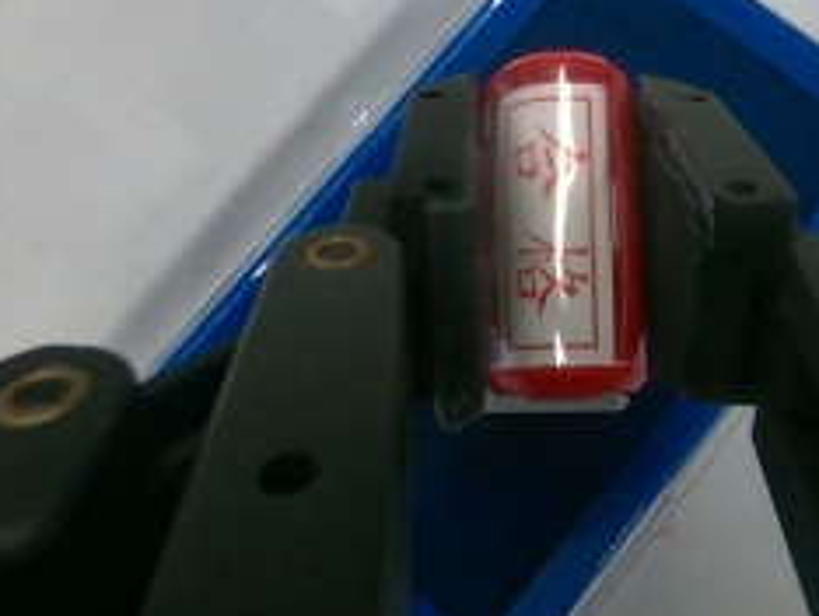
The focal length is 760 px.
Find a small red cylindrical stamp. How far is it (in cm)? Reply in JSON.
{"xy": [561, 274], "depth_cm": 10.0}
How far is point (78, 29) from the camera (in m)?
0.169
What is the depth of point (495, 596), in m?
0.128
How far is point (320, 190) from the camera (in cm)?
14.2
